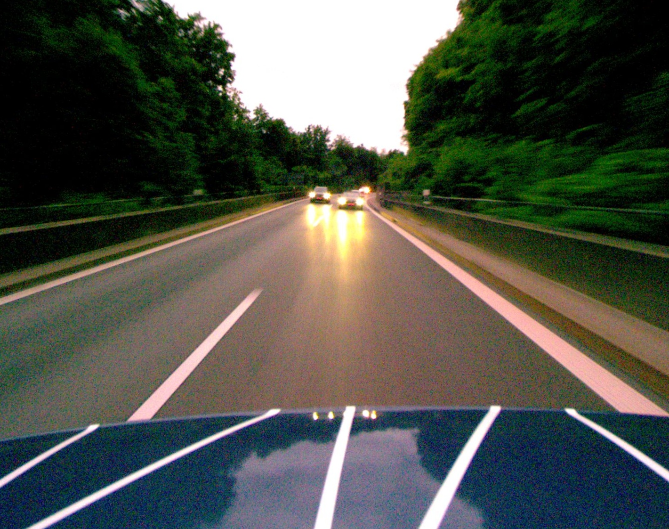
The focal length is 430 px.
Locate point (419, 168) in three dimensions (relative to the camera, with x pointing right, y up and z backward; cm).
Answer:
(880, 988, -4279)

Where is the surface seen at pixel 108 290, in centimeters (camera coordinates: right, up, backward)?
(-383, -40, -765)

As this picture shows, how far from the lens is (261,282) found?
802 centimetres

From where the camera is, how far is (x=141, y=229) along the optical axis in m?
12.5

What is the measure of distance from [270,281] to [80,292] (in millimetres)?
3177

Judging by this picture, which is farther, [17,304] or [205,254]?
[205,254]

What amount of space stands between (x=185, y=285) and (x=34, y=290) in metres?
2.42

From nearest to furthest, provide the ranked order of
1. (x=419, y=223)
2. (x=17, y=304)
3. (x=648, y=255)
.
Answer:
(x=17, y=304), (x=648, y=255), (x=419, y=223)

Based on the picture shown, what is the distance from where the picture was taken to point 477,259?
29.9ft

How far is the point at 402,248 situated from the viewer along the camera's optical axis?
11668mm

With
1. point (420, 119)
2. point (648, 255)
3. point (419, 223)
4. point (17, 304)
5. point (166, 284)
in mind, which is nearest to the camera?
point (17, 304)

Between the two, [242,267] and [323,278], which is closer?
[323,278]

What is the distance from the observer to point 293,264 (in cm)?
976

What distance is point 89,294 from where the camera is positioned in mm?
7421

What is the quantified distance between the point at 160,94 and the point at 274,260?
1427 inches

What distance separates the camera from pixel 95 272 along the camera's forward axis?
9.16m

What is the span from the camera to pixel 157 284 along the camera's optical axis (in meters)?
7.95

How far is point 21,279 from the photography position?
8.06 metres

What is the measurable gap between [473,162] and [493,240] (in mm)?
15080

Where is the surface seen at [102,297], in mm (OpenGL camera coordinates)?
(-3693, -490, -7196)

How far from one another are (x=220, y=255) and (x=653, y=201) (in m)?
11.0

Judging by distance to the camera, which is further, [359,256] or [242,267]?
[359,256]

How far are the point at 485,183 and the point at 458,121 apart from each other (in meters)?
22.9
